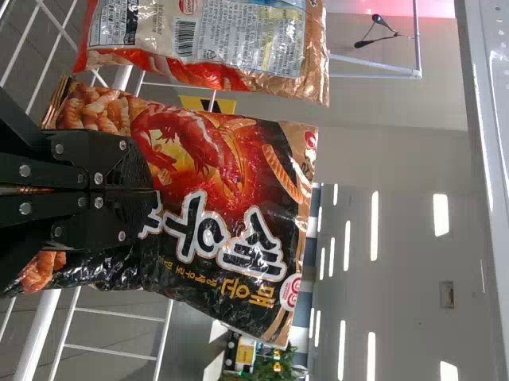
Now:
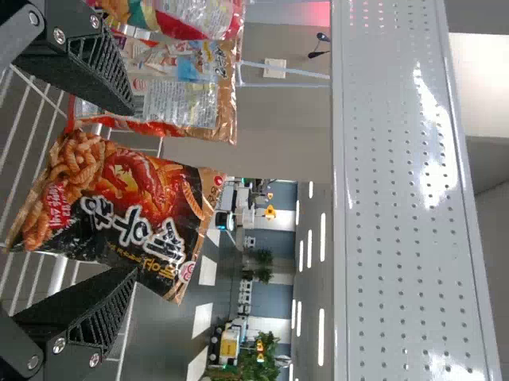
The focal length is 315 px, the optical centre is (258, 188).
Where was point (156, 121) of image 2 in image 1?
[212, 62]
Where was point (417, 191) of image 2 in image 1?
out of view
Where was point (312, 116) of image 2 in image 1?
[358, 110]
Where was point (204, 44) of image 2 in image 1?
out of view
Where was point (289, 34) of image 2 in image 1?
[332, 22]
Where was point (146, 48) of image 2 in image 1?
out of view
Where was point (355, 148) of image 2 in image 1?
out of view
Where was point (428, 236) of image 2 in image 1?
out of view
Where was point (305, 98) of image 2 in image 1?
[350, 91]
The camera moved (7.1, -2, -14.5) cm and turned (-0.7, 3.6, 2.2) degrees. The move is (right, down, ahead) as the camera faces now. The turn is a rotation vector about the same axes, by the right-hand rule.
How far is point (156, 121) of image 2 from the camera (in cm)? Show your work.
Match in image 1: (212, 62)
Lens distortion: small
With the camera's turn undone = (212, 62) rotated by (0.7, -3.6, -2.2) degrees = (186, 58)
Parallax in y = 58 - 121 = -63 px
Pixels from centre = 58 - 188 = -130 px
Depth = (focal length * move down - pixels from centre * move ahead) / parallax = (315 * (-2) - (-130) * (-14.5)) / (-63) = (-630 - 1885) / (-63) = -2515 / (-63) = 39.9 cm
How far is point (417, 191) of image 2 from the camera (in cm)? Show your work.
Match in image 1: out of view, so can't triangulate
Depth ≈ 41.9 cm
